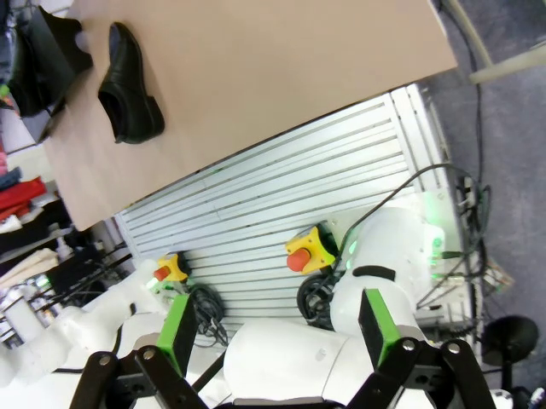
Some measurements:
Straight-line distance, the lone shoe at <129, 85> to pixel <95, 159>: 13.5 inches.
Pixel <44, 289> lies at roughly 92.9 inches from the camera.
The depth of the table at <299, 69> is 15.7 inches.
